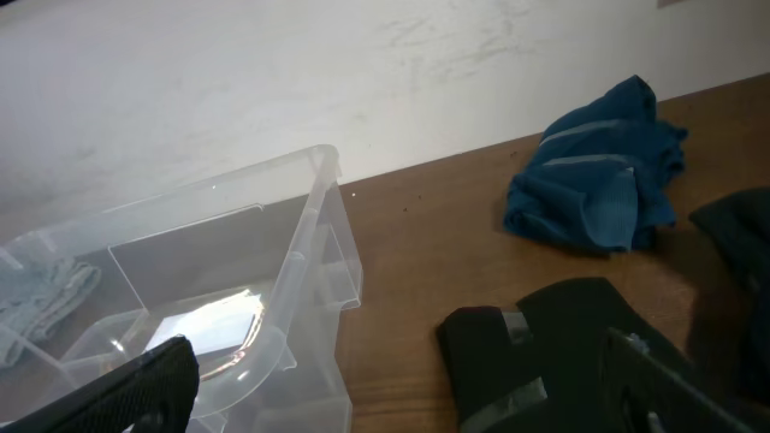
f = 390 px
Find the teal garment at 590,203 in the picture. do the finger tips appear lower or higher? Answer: Lower.
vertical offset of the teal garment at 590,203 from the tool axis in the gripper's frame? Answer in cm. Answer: 5.3 down
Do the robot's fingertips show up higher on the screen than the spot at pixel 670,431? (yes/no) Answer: Yes.
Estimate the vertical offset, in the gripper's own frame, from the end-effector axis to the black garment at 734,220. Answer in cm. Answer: 3.5 down
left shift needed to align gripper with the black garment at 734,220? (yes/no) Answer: No.
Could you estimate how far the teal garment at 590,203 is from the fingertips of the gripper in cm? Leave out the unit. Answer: 28.5
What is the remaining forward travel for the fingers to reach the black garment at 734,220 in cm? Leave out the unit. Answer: 15.4
